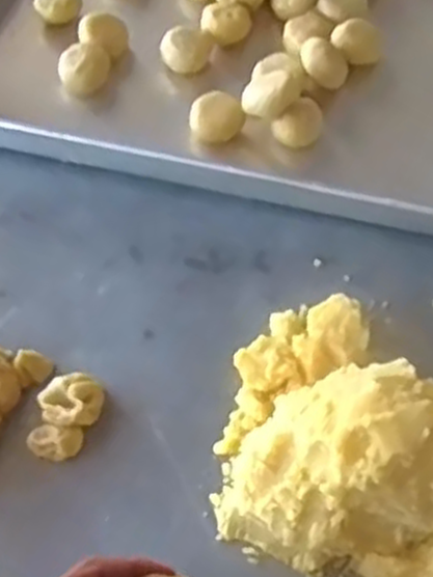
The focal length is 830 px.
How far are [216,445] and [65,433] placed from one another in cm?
9.6

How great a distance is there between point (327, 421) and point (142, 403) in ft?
0.507

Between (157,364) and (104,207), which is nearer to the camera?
(157,364)

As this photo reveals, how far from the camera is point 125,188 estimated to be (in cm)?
62.8

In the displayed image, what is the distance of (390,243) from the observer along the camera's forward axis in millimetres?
595

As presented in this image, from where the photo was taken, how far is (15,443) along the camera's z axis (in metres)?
0.517

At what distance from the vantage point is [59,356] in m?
0.554

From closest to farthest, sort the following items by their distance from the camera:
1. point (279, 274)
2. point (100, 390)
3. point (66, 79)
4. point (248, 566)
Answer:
point (248, 566), point (100, 390), point (279, 274), point (66, 79)

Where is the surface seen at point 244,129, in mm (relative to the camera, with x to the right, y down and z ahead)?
(21, -121, 659)

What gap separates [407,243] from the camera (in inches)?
23.41

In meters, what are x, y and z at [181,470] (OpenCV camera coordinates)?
(-0.022, 0.114, 0.506)

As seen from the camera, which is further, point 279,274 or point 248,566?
point 279,274

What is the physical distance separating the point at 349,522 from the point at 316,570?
4.7 centimetres

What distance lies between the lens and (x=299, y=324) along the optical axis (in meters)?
0.542

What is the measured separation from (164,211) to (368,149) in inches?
6.23

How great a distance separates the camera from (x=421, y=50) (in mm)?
697

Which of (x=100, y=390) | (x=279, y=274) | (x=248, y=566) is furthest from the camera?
(x=279, y=274)

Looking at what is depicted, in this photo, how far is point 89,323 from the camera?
0.567m

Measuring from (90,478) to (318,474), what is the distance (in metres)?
0.158

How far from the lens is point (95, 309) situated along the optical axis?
57.5 cm

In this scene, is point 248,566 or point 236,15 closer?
point 248,566

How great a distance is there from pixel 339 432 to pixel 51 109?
0.375 m

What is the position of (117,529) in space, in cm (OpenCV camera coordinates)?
(-6.0, 14.7, 48.6)
